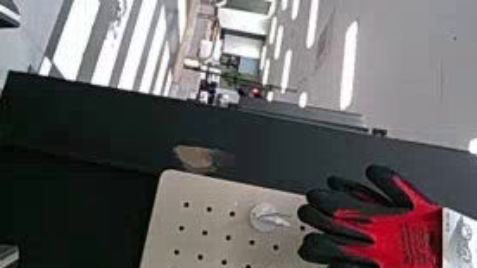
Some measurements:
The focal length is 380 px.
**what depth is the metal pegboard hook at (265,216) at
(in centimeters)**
45.3

